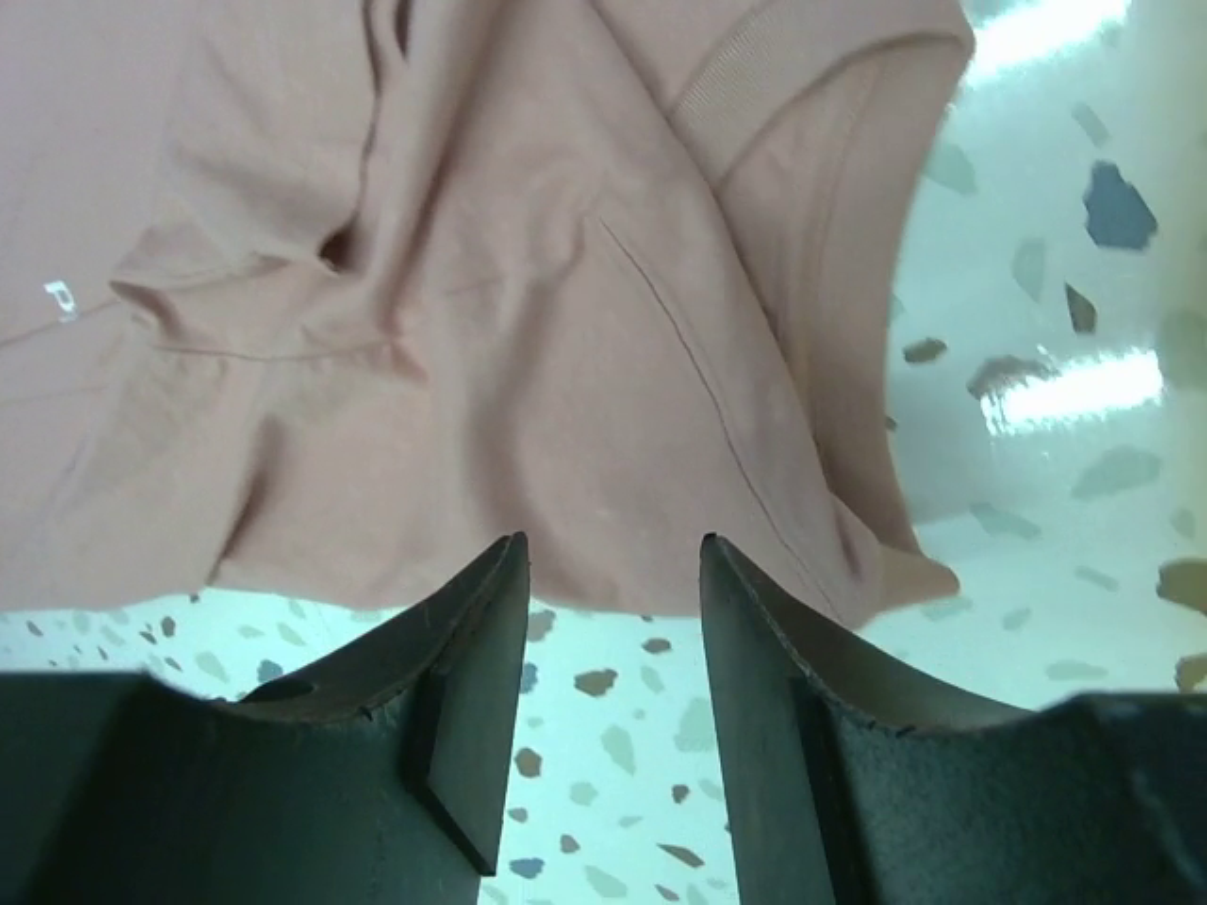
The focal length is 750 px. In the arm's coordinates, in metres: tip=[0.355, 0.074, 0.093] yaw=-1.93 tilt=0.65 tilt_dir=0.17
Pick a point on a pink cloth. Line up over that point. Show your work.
Pink cloth: pixel (462, 272)
Spot straight below the gripper: (709, 447)
Gap right in the image ≈ -0.080 m
Gap up in the image ≈ 0.048 m
Image right, in the arm's axes = (cos(yaw), sin(yaw)) = (cos(-1.93), sin(-1.93)) = (-0.352, -0.936)
Image up, in the arm's axes = (-sin(yaw), cos(yaw)) = (0.936, -0.352)
Move = gap right × image right + gap up × image up = -0.080 × (-0.352, -0.936) + 0.048 × (0.936, -0.352) = (0.073, 0.058) m
Goal = tip + move = (0.355, 0.074) + (0.073, 0.058) = (0.428, 0.132) m
Distance to move = √(0.073² + 0.058²) = 0.093 m
Lined up before moving (within 0.02 m)? 0.093 ≥ 0.02, so no
